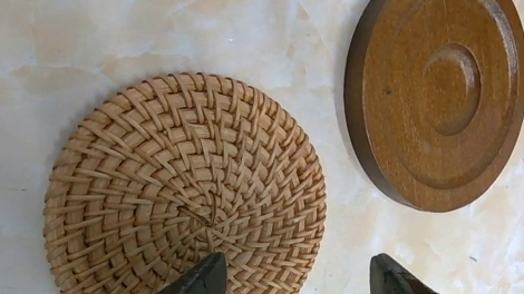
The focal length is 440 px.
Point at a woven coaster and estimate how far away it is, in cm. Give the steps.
Location: (188, 168)
Edges: (50, 180), (322, 232)
Size in pixels = sqrt((322 - 50)^2 + (232 - 180)^2) = 277 px
Real size ≈ 9.8 cm
Distance = focal length * real size / size in pixels = 440 * 9.8 / 277 = 15.6 cm
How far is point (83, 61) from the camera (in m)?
0.126
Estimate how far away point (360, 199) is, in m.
0.190
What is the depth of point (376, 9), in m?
0.168
